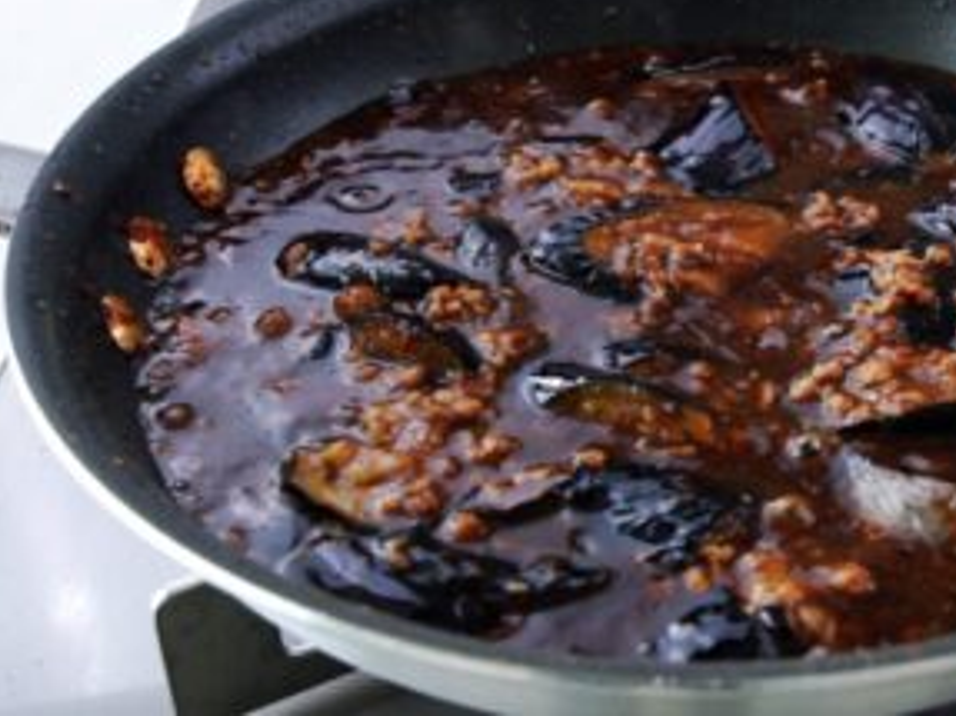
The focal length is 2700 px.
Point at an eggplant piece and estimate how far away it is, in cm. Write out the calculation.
Location: (444, 581)
Endpoints: (281, 567), (604, 587)
Span in pixels = √((604 - 281)² + (587 - 567)²) = 324 px
Real span ≈ 5.5 cm
Depth = focal length · real span / span in pixels = 2700 · 5.5 / 324 = 45.8 cm
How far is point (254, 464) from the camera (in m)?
0.486
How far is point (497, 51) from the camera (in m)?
0.597
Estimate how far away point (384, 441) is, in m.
0.490
